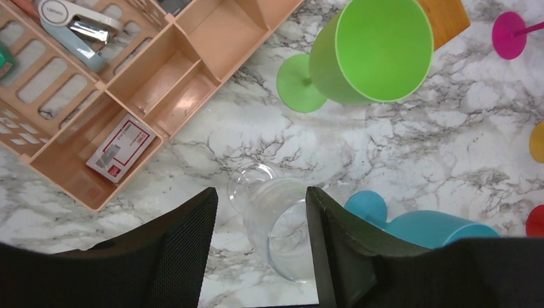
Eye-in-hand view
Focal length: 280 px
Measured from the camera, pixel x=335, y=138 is 15 inches away.
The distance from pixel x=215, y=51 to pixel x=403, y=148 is 12 inches.
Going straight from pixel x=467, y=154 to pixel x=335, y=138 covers 9 inches.
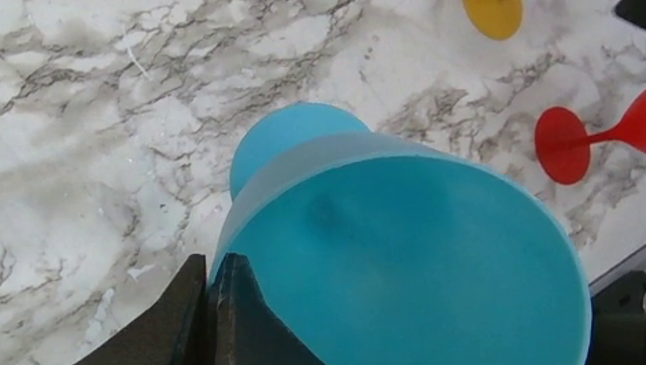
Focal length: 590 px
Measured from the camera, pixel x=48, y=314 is 13 inches away.
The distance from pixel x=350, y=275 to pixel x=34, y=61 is 10 inches.
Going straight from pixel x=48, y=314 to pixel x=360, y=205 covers 9 inches.
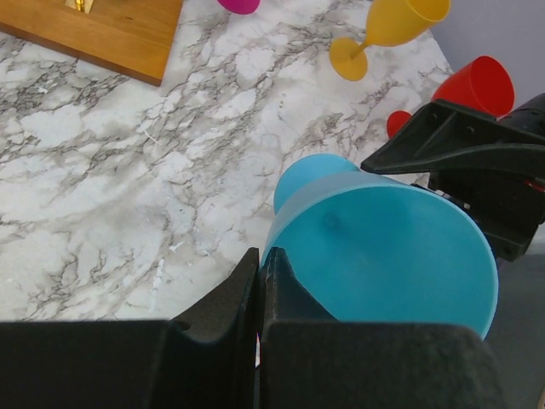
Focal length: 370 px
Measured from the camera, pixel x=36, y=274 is 15 inches away.
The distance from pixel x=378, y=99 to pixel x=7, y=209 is 21 inches.
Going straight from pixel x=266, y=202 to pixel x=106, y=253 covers 8 inches.
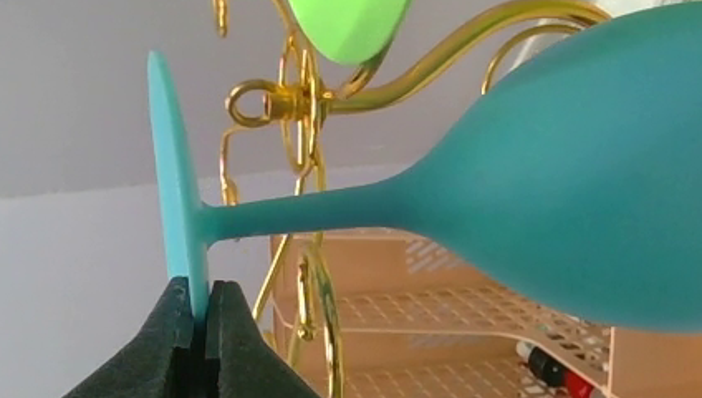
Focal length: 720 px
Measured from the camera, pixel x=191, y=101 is 29 inches away.
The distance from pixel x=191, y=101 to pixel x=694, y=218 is 26 inches.
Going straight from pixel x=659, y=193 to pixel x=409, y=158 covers 32 inches.
